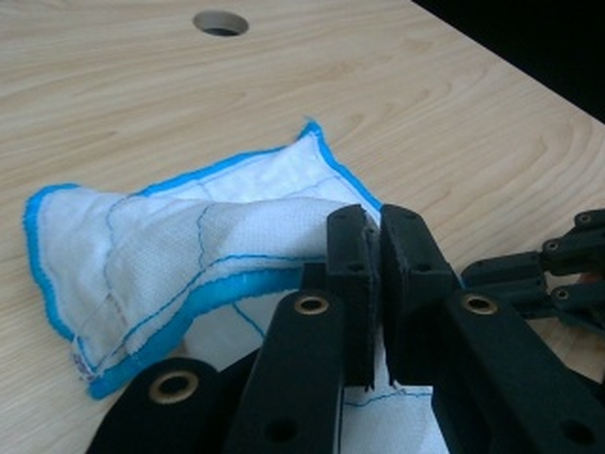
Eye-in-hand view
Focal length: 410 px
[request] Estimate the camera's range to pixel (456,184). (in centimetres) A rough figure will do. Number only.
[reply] 28
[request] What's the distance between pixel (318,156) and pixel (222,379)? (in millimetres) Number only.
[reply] 231
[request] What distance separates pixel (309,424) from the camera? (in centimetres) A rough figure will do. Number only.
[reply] 5
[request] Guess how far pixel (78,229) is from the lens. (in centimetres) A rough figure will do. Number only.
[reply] 16
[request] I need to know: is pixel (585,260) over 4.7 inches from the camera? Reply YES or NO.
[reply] YES
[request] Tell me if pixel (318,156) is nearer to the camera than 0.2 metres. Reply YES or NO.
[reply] NO
